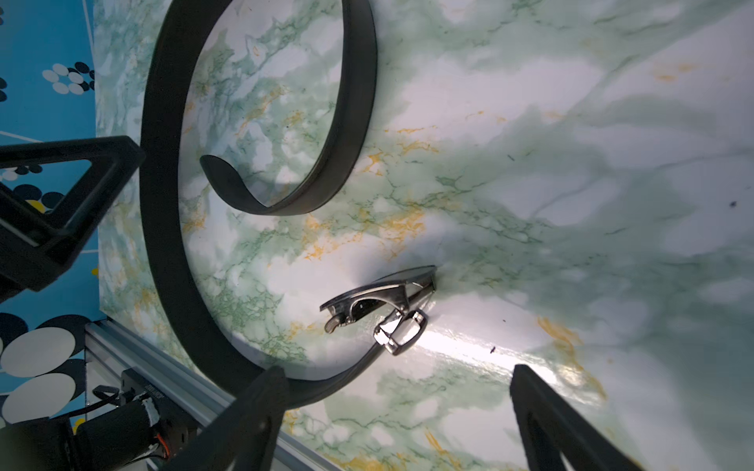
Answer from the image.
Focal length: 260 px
The strap at (192, 17) is located 35.5 centimetres from the end effector's fingertips.
